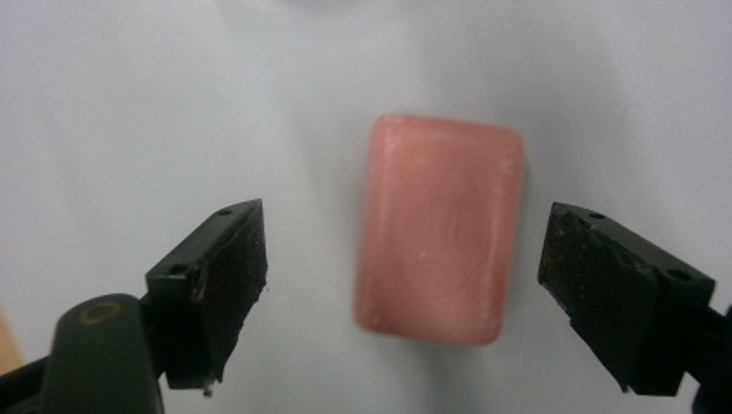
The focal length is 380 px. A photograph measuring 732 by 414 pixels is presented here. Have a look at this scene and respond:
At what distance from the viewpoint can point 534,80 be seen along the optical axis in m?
0.151

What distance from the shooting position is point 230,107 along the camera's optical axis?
15.3 cm

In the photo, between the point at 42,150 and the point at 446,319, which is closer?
the point at 446,319

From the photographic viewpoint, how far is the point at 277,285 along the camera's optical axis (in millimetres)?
156

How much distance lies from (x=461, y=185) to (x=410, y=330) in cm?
5.2

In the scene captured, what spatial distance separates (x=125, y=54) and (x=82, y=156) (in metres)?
0.046

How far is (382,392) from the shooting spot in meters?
0.158

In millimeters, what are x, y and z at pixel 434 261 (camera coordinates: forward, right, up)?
(124, 23, -18)

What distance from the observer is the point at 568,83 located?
151 millimetres

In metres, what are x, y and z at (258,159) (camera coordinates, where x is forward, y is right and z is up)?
(0.154, -0.044, 0.019)

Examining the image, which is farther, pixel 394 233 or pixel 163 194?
pixel 163 194

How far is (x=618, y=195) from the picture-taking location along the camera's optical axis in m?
0.153

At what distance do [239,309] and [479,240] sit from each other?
7.8 cm

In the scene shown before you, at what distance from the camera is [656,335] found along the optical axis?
0.220 feet

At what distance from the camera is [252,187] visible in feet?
0.508

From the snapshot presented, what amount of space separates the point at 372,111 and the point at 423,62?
0.028 metres

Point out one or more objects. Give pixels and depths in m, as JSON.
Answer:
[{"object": "pink soap bar", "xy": [439, 250], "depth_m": 0.124}]
